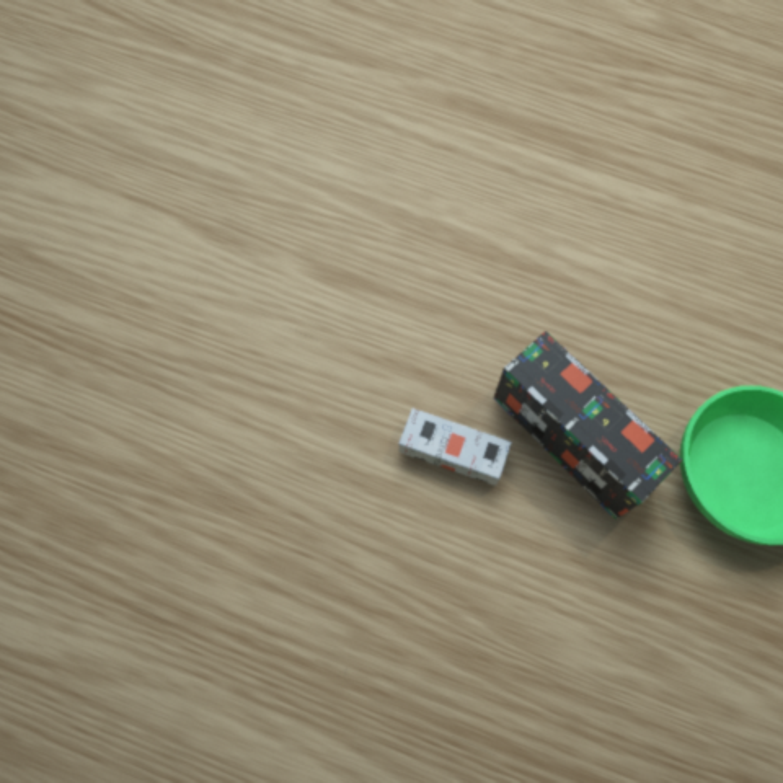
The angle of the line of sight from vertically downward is 20°.
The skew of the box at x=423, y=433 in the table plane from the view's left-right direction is 21°.
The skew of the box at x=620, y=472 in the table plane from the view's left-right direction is 48°.
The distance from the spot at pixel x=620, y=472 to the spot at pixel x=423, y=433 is 15.1 cm.
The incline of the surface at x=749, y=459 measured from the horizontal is 0°.
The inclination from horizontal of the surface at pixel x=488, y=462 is 0°.
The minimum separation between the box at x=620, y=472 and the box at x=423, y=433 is 2.3 cm.
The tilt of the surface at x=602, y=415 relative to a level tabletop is 0°.
